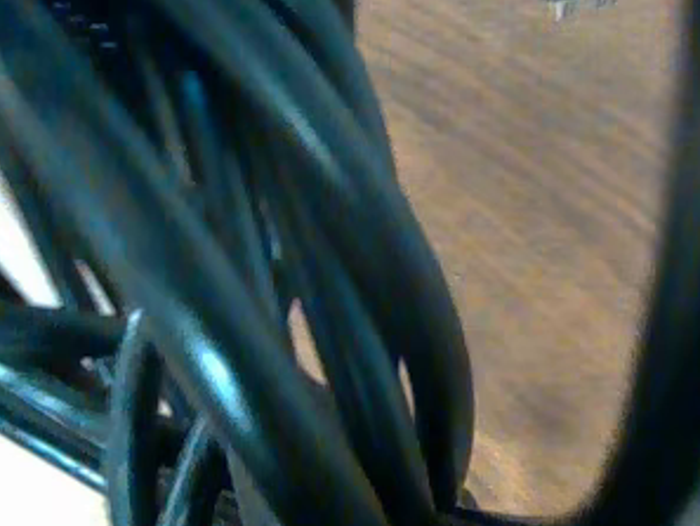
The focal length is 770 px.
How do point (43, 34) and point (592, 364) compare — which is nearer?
point (43, 34)

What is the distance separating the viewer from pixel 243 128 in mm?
66

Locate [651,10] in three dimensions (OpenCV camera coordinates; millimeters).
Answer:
(92, -77, 229)

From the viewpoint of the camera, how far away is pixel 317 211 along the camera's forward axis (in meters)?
0.068

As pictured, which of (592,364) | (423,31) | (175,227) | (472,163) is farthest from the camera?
(423,31)

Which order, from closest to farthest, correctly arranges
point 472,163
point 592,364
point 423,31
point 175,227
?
point 175,227
point 592,364
point 472,163
point 423,31

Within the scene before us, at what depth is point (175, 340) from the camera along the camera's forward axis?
57 mm

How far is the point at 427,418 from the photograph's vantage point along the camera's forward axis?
0.079 m

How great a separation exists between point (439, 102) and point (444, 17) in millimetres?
32

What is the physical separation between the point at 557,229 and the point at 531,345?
3.4 cm

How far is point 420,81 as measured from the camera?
23.6 cm

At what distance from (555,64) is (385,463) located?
184 mm

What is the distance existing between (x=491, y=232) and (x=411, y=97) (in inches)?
2.04

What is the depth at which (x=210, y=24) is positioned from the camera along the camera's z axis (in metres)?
0.062

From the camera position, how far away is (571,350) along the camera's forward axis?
19.4 cm

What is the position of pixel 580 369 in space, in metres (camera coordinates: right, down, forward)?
(0.059, 0.027, 0.191)

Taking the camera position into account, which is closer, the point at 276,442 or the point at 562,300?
the point at 276,442

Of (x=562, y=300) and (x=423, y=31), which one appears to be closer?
(x=562, y=300)

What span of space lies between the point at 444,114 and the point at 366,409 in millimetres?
170

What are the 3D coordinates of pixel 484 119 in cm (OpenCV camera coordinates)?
(4.0, -4.3, 22.6)

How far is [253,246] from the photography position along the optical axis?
0.220 feet

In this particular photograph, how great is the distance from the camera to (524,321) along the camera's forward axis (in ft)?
0.654
